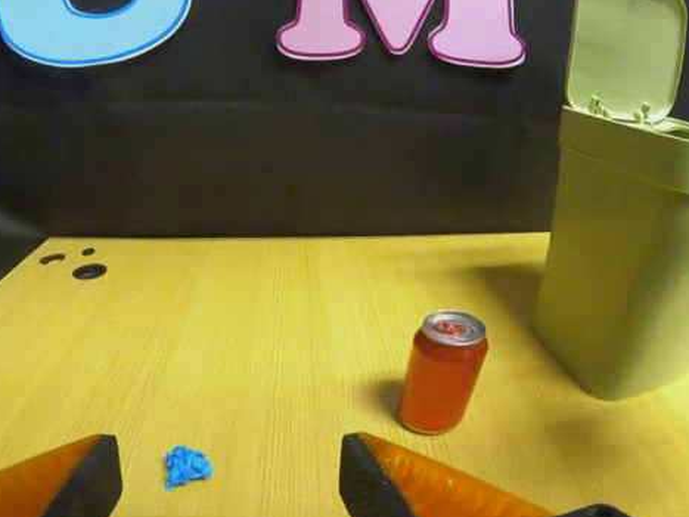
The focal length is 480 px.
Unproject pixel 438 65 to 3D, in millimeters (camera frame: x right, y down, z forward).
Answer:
(149, -304, 619)

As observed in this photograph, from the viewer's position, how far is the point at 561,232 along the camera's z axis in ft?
1.614

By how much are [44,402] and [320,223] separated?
0.502 meters

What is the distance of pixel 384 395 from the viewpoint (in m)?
0.443

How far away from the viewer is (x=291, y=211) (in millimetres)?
719

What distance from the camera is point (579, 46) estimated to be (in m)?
0.420

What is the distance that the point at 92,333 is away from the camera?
48.3 cm

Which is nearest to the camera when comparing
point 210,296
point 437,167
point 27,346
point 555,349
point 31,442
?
point 31,442

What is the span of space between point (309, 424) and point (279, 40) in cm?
52.5

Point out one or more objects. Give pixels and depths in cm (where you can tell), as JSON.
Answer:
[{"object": "pale green plastic garbage bin", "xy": [646, 272]}, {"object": "small blue crumpled paper", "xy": [186, 466], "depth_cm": 32.8}, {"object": "pale wooden desktop", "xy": [255, 324], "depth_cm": 54.1}, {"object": "orange aluminium pop can", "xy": [443, 372], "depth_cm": 36.6}]

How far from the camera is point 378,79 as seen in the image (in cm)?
61.9

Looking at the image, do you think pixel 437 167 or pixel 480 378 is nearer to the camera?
pixel 480 378

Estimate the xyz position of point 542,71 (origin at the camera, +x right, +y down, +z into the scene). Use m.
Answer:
(0.322, -0.309, 0.634)

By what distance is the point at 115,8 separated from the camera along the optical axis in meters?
0.486

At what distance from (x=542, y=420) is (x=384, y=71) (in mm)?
526

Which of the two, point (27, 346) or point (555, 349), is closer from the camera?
point (27, 346)

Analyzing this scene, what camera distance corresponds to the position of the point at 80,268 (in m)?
0.627

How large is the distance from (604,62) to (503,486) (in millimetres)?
478
